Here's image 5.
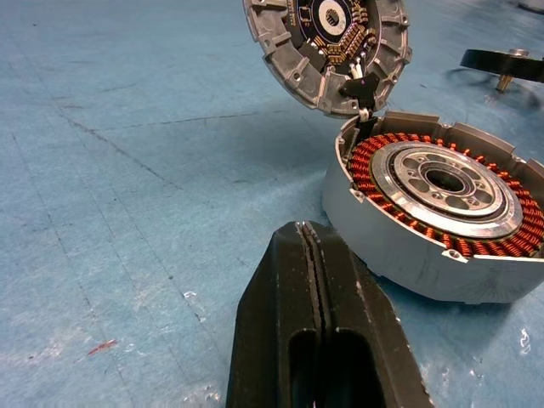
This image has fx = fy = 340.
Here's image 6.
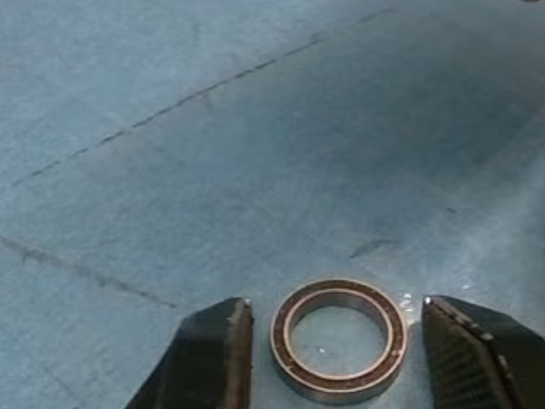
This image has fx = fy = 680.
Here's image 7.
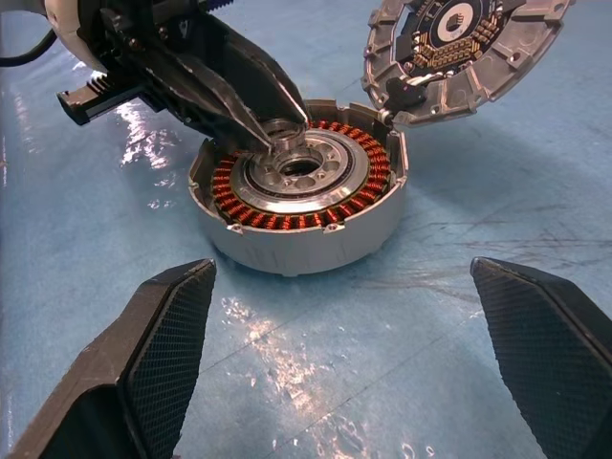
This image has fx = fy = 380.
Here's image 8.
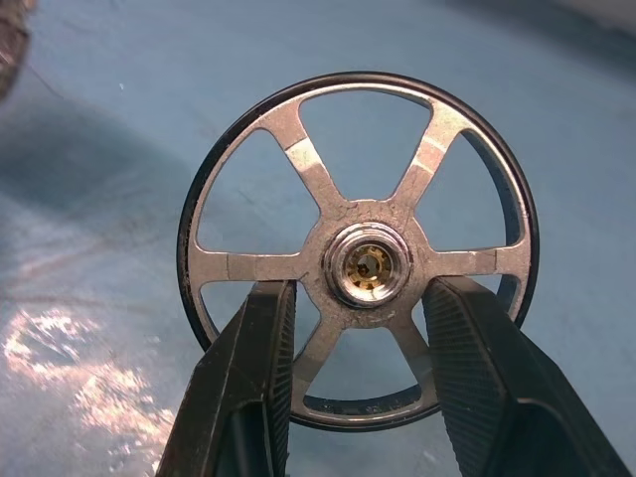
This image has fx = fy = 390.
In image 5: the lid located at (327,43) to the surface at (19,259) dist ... 152 mm.
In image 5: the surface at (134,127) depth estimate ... 177 mm.
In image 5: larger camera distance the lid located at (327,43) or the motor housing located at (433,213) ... The lid.
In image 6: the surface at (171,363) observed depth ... 80 mm.
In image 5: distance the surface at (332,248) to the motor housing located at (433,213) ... 63 mm.
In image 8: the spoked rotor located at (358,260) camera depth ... 90 mm.
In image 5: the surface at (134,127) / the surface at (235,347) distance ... 149 mm.
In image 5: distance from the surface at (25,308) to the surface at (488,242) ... 154 mm.
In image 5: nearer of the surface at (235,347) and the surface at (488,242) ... The surface at (235,347).
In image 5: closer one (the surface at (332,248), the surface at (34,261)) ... The surface at (332,248).
